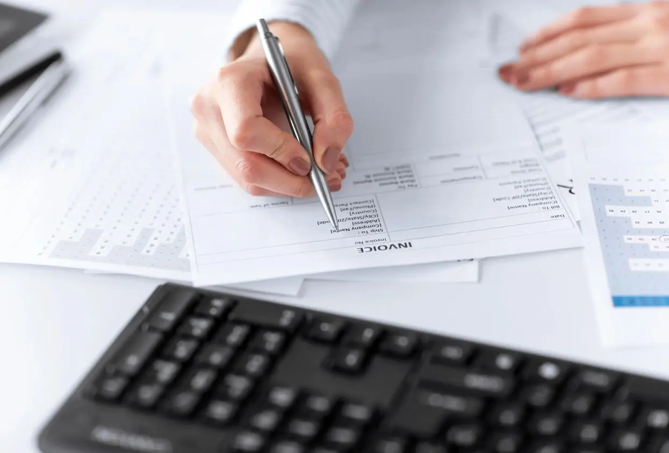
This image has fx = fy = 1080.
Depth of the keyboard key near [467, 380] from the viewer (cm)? 47 centimetres
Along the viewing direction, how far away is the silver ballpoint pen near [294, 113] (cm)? 60 centimetres
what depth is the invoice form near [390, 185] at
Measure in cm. 61 centimetres
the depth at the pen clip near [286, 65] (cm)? 61 centimetres
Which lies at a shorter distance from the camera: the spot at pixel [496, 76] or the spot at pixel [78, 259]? the spot at pixel [78, 259]
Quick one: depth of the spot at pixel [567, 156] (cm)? 62 centimetres
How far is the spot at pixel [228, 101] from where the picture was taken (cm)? 60 centimetres
